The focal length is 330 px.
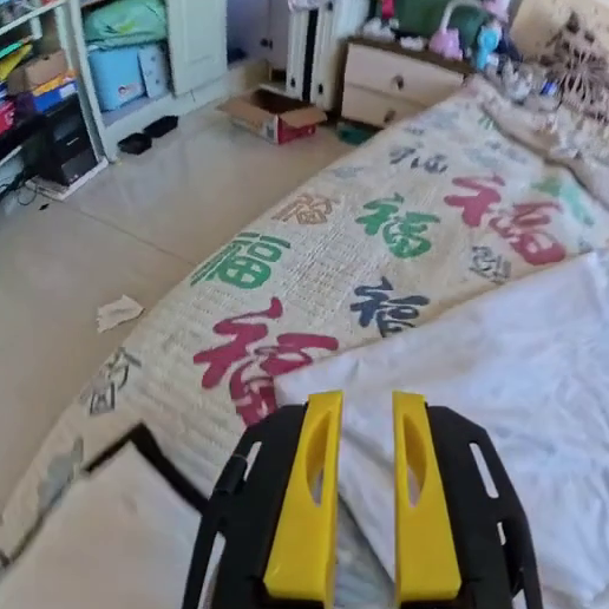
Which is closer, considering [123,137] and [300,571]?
[300,571]

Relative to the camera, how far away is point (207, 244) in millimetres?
1034

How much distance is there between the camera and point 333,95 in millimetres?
1427

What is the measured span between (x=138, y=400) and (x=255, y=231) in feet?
0.76

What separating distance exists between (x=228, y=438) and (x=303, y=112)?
146.9 centimetres

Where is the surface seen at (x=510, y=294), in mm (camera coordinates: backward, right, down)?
(-323, 225, -21)

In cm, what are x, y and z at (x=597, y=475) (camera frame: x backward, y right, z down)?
(-19.1, 26.5, 14.2)

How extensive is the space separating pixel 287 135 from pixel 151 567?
1.57 metres

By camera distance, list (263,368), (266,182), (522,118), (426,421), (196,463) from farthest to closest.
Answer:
(266,182)
(522,118)
(263,368)
(196,463)
(426,421)

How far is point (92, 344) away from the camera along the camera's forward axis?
2.687ft

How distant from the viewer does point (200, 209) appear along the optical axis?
115.1 centimetres

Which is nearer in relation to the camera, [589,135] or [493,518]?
[493,518]

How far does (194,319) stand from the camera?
0.30 metres

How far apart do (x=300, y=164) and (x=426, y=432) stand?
1.40 metres

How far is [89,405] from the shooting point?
9.98 inches

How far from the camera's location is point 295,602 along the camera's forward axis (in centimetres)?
4.8

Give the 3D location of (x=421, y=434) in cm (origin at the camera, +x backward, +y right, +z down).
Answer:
(-8.7, 3.4, 3.8)

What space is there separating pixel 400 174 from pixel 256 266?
283mm

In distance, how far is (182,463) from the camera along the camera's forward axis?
223 mm

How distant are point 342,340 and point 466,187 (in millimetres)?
357

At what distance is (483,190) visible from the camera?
0.47m

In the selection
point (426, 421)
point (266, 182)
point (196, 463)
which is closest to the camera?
point (426, 421)

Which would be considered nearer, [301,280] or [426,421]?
[426,421]
